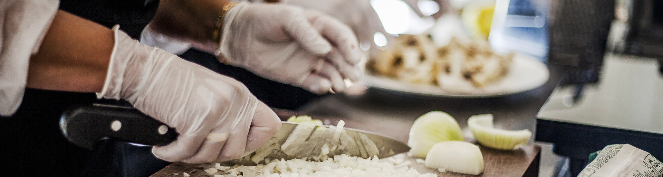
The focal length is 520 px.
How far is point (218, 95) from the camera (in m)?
0.419
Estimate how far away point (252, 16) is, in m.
0.591
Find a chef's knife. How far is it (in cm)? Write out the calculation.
Pixel: (161, 133)
Edges: (60, 122), (407, 146)
Size in the image = sqrt((407 - 60)**2 + (146 - 122)**2) = 348 px
Physical size ~ 28.1 cm
Depth = focal length * physical size / size in the image = 520 * 28.1 / 348 = 42.0 cm
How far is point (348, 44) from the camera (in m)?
0.585
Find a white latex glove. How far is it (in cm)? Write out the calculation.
Pixel: (189, 103)
Edges: (111, 59), (262, 144)
Size in the image = sqrt((262 - 111)**2 + (144 - 59)**2) = 173 px
Physical size ~ 14.2 cm
Depth = focal length * physical size / size in the image = 520 * 14.2 / 173 = 42.7 cm
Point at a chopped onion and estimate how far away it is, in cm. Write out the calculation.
Pixel: (496, 134)
Edges: (467, 124), (526, 143)
Size in the image = sqrt((526 - 467)**2 + (143 - 124)**2) = 62 px
Physical size ~ 6.7 cm
Depth = focal length * physical size / size in the image = 520 * 6.7 / 62 = 56.2 cm
